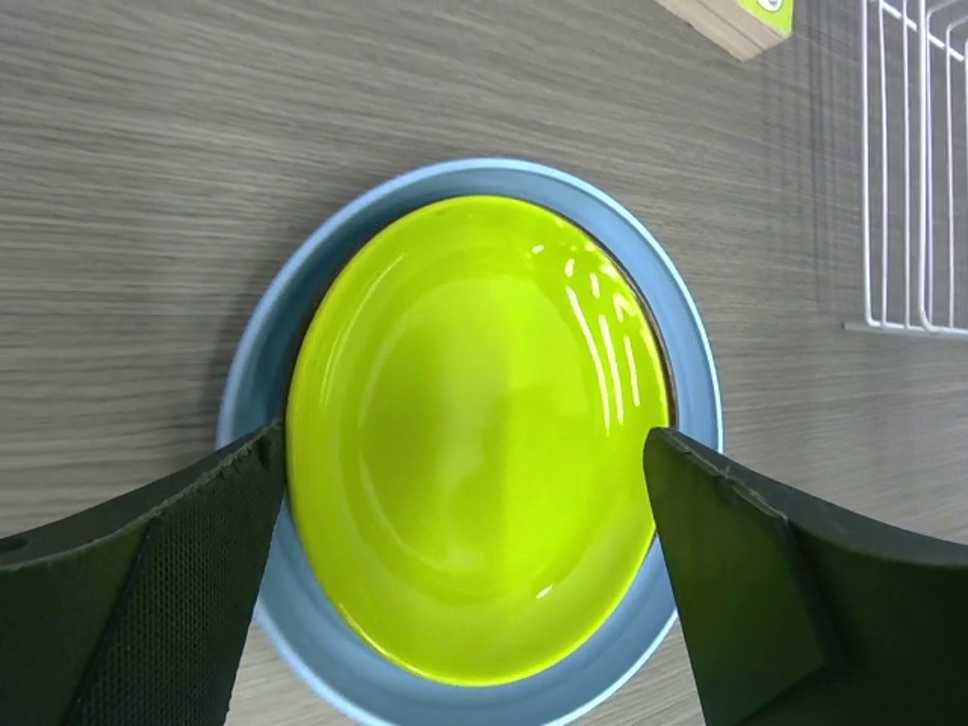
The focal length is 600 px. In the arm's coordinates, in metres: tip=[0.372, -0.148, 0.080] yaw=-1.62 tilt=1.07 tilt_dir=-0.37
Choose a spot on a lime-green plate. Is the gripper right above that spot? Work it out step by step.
Lime-green plate: at (478, 394)
Where the gripper would land: (407, 437)
Error right in the image ~ 0.025 m
Error up in the image ~ 0.014 m
Image right, in the arm's axes = (cos(yaw), sin(yaw)) = (cos(-1.62), sin(-1.62)) = (-0.049, -0.999)
Image up, in the arm's axes = (-sin(yaw), cos(yaw)) = (0.999, -0.049)
Move = error right * image right + error up * image up = 0.025 * (-0.049, -0.999) + 0.014 * (0.999, -0.049) = (0.013, -0.026) m
Target = tip + move = (0.372, -0.148) + (0.013, -0.026) = (0.385, -0.174) m
Length of the move = sqrt(0.013**2 + (-0.026)**2) = 0.029 m
Lined up (within 0.02 m)? 0.029 >= 0.02, so no
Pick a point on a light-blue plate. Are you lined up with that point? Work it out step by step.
Light-blue plate: at (318, 643)
Where the gripper would land: (407, 437)
Error right in the image ~ -0.025 m
Error up in the image ~ -0.059 m
Image right, in the arm's axes = (cos(yaw), sin(yaw)) = (cos(-1.62), sin(-1.62)) = (-0.049, -0.999)
Image up, in the arm's axes = (-sin(yaw), cos(yaw)) = (0.999, -0.049)
Move = error right * image right + error up * image up = -0.025 * (-0.049, -0.999) + (-0.059) * (0.999, -0.049) = (-0.058, 0.028) m
Target = tip + move = (0.372, -0.148) + (-0.058, 0.028) = (0.314, -0.120) m
Length of the move = sqrt((-0.058)**2 + 0.028**2) = 0.064 m
Lined up (within 0.02 m)? 0.064 >= 0.02, so no
